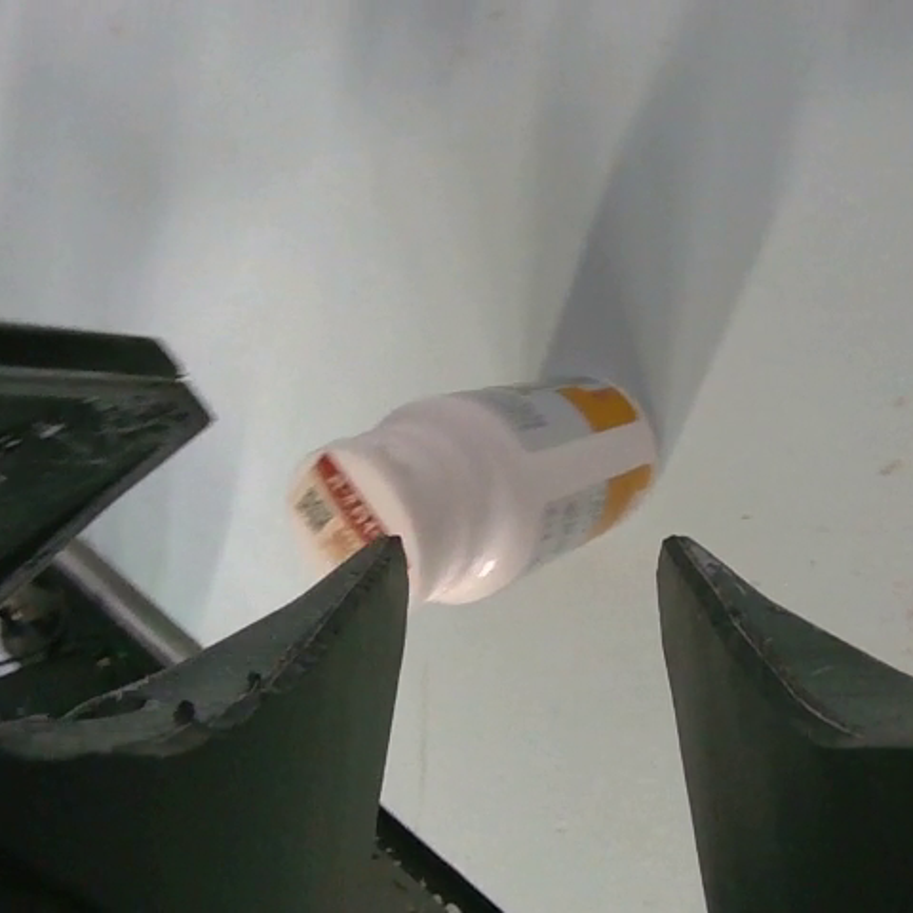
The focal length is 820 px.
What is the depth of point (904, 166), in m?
0.204
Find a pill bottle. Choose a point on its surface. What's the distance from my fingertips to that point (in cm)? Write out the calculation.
Where the fingertips would meet: pixel (533, 554), depth ≈ 14.9 cm
Pill bottle: pixel (497, 474), depth ≈ 18.0 cm
Ahead = object depth − fingertip depth = 18.0 − 14.9 = 3.1 cm
Right of the fingertips ≈ -0.8 cm
Down from the fingertips ≈ -1.4 cm
Distance = √(ahead² + right² + down²) = √(3.1² + (-0.8)² + (-1.4)²) = 3.5 cm
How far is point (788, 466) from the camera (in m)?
0.230
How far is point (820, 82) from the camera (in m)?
0.210
